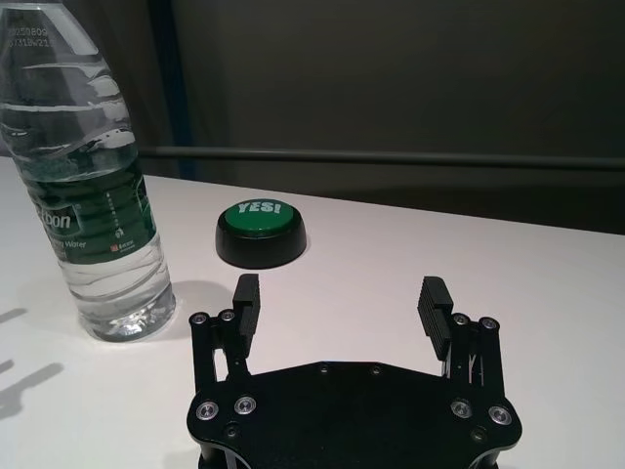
please estimate depth for the bottle located at column 93, row 194
Report lengths in centimeters. Reply in plain English.
Maybe 22.0 centimeters.
Quick sanity check: the disc located at column 261, row 230 more than 20 centimeters out from the camera? (yes/no)
yes
If I drew a straight line from the bottle located at column 93, row 194 to the disc located at column 261, row 230, how long would it be? Report lengths in centimeters. Reply in plain English.
That's roughly 15.8 centimeters.
Can you tell how far point column 505, row 308 is from the camera? Report lengths in centimeters. Reply in plain English.
Roughly 30.8 centimeters from the viewpoint.
Give the 3D distance separating point column 143, row 293 and point column 19, row 86. Report lengths in centimeters. Reply in plain English.
I get 14.4 centimeters.
Checking: how far is point column 144, row 321 from my camera right now? Report lengths in centimeters. Reply in plain English.
Roughly 28.3 centimeters from the viewpoint.
